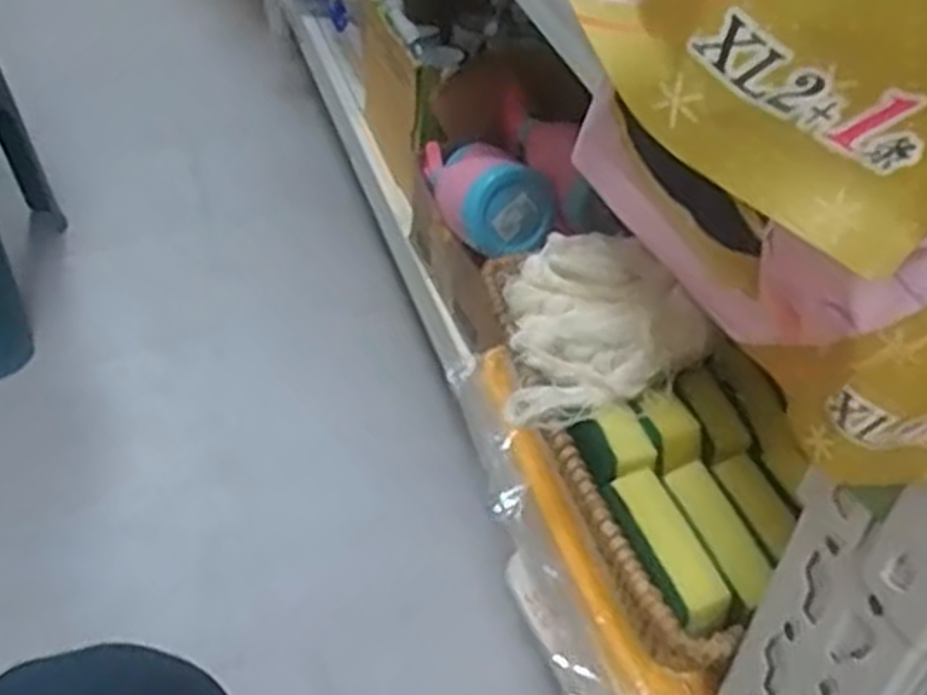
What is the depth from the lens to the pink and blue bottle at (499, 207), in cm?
95.5
